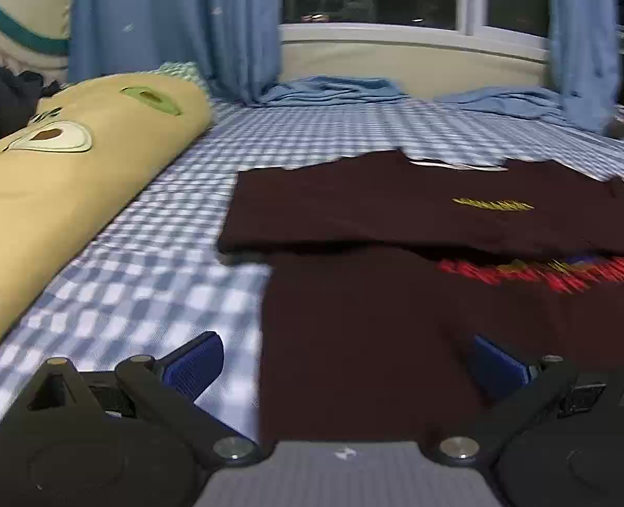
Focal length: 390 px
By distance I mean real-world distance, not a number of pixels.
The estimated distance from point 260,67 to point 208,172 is 30.4 in.
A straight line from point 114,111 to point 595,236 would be 27.7 in long.
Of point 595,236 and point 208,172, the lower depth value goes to point 595,236.
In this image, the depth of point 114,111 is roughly 21.3 in.
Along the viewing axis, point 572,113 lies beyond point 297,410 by 34.7 in.
